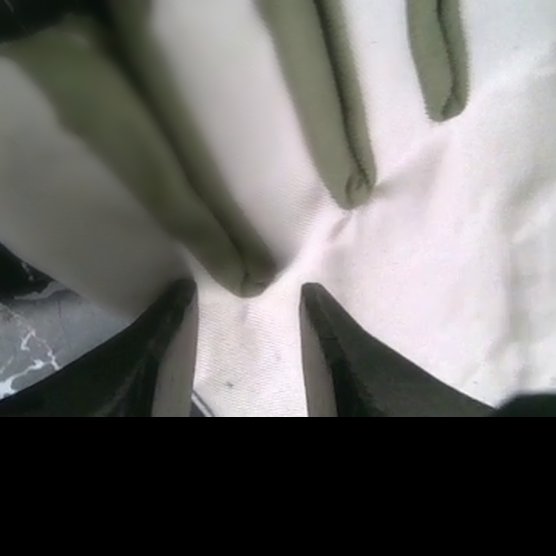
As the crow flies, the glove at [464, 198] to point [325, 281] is 47 mm.
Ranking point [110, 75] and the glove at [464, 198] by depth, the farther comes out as the glove at [464, 198].
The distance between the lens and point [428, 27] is 135 mm.
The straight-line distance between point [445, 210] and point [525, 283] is 50 mm.
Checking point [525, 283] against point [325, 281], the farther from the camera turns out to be point [525, 283].
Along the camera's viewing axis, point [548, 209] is 186 mm out.
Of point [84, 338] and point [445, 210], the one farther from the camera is point [445, 210].
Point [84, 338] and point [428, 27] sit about 111 mm from each other.
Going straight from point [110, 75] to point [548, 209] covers 141 mm.
